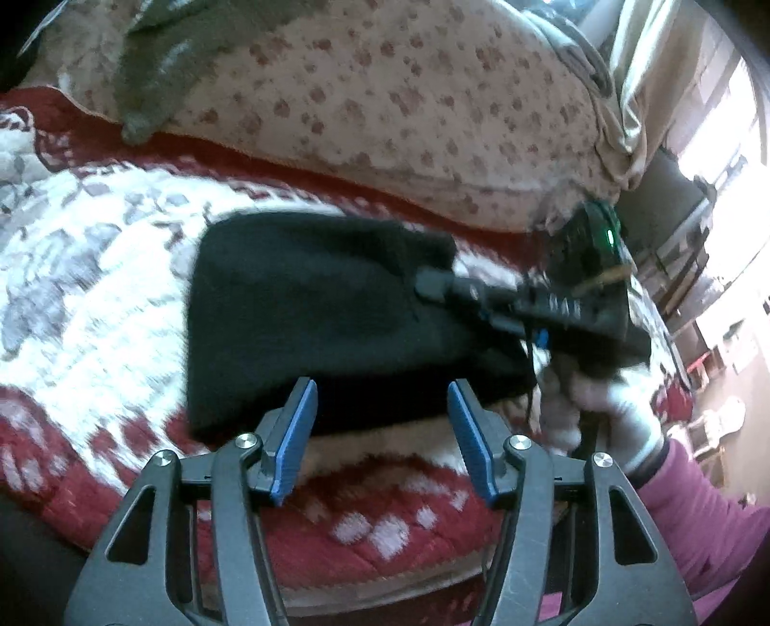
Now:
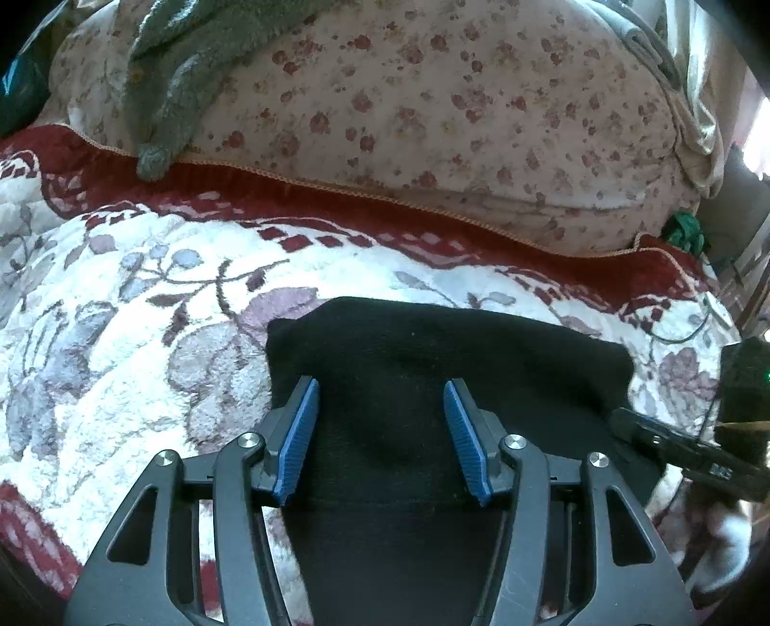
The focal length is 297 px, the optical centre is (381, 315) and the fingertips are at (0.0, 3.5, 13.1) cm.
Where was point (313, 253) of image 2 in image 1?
[273, 203]
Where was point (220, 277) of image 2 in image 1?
[206, 212]
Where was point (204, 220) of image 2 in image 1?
[186, 175]
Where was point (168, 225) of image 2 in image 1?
[158, 176]
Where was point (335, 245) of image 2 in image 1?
[289, 200]
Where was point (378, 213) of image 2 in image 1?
[321, 182]
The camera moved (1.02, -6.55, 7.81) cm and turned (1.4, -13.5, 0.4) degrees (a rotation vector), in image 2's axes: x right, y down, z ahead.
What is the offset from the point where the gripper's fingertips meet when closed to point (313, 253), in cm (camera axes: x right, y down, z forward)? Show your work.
Match in image 1: (273, 203)
Lens distortion: too large to triangulate
Depth ~ 25.1 cm
Right of the camera ~ -5.9 cm
Down from the camera ~ -5.4 cm
Offset = (right, down, depth) - fingertips = (-5.9, -5.4, 25.1) - (0.0, 3.5, 13.1) = (-5.9, -8.9, 12.0) cm
Between the fingers? no
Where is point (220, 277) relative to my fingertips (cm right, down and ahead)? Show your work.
Match in image 1: (206, 212)
Lens distortion: too large to triangulate
Depth ~ 20.2 cm
Right of the camera ~ -12.3 cm
Down from the camera ~ -2.9 cm
Offset = (right, down, depth) - fingertips = (-12.3, -2.9, 20.2) - (0.0, 3.5, 13.1) = (-12.3, -6.4, 7.1) cm
Between the fingers? no
